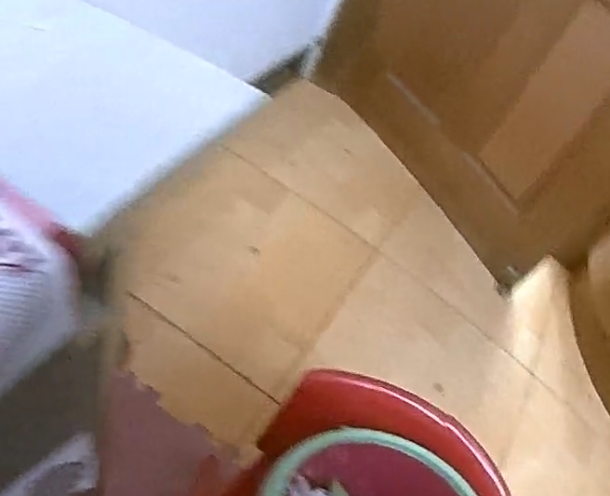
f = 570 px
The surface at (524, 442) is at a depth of 47 inches.
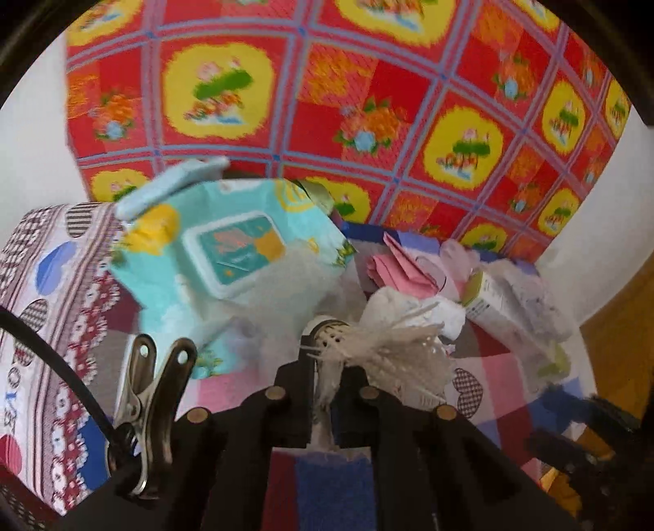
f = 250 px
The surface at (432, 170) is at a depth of 11 inches.
